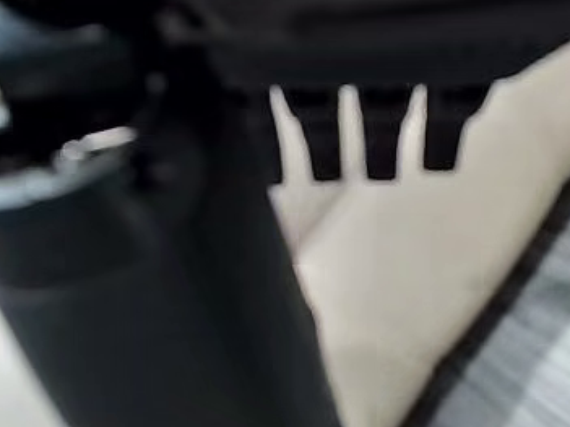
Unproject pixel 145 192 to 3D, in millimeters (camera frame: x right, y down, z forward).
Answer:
(-18, -3, 71)

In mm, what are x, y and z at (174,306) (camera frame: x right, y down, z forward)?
(-16, 13, 77)

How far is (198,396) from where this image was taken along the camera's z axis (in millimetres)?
84

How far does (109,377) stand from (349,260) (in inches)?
12.34

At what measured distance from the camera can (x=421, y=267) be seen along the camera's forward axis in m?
0.396

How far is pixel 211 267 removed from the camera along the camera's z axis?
0.077 m

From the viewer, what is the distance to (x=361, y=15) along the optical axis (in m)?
0.058

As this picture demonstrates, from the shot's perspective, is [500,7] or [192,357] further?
[192,357]

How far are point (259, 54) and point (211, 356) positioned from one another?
0.153 feet

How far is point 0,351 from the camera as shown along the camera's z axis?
1.190 feet

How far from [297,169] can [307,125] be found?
0.251 metres

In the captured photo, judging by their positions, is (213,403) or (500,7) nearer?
(500,7)

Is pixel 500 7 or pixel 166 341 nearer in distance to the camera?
pixel 500 7

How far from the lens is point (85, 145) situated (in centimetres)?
7.9

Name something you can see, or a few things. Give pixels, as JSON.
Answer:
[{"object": "sofa", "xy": [424, 258]}]

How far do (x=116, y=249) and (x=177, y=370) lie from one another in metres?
0.023

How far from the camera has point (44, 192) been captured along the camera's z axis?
6.7 centimetres

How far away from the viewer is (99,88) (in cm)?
7.2
